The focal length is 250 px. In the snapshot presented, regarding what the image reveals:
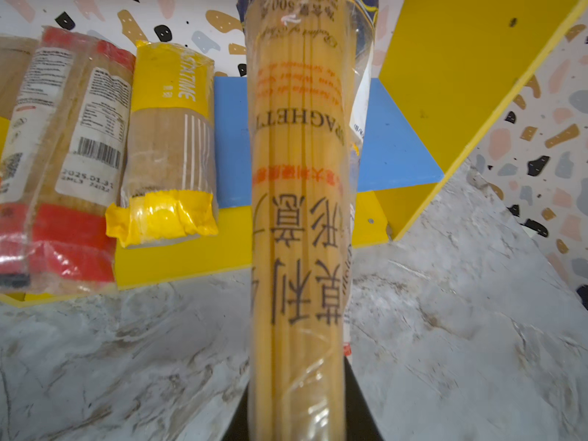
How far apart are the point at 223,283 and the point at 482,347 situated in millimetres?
362

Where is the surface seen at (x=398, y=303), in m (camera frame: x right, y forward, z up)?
(0.151, 0.342, -0.111)

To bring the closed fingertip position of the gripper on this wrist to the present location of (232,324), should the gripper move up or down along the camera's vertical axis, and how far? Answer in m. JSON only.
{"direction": "down", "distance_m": 0.067}

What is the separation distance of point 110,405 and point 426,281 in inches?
16.44

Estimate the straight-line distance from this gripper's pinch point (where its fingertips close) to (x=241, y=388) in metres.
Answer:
0.227

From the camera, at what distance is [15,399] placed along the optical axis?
253 millimetres

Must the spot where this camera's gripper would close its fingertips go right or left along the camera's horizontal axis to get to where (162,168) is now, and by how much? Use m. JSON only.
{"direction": "left", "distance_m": 0.103}

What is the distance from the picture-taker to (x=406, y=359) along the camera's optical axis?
301 mm

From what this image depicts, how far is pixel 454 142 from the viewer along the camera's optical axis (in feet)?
0.878

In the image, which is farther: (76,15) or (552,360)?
(76,15)

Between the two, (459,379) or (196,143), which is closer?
(196,143)

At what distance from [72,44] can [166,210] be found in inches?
9.39

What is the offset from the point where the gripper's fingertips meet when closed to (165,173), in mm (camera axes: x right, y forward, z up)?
(-100, 101, 88)

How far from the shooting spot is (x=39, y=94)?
0.755 feet

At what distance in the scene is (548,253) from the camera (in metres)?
0.462

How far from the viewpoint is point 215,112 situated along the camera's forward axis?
11.99 inches

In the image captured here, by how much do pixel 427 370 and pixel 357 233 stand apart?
195mm

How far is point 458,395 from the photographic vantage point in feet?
0.928

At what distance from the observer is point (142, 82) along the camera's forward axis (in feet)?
0.878

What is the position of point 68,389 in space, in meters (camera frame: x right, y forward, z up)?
(-0.233, 0.261, -0.164)

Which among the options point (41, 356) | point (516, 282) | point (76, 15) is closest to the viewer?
point (41, 356)

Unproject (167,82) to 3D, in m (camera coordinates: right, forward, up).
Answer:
(-0.128, 0.267, 0.131)

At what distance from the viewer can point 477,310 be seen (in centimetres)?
34.6

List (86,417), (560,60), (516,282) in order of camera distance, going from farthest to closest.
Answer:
1. (560,60)
2. (516,282)
3. (86,417)

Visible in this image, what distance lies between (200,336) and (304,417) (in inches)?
11.39

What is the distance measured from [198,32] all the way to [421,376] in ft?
1.787

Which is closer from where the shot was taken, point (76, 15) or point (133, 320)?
point (133, 320)
